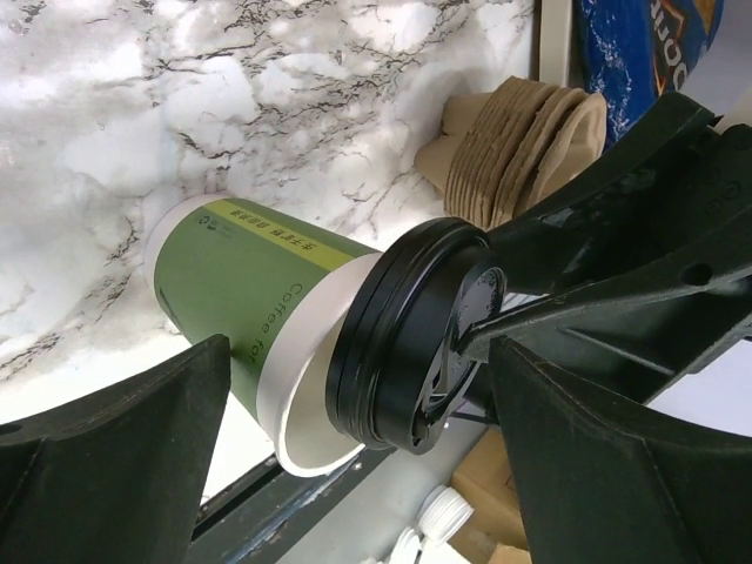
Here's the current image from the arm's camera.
In this picture, the takeout coffee @ (242, 276) is left of the gripper or right?
Answer:
left
How far must you still advance to be level with the takeout coffee @ (242, 276), in centimeters? Digits only.
Answer:
2.3
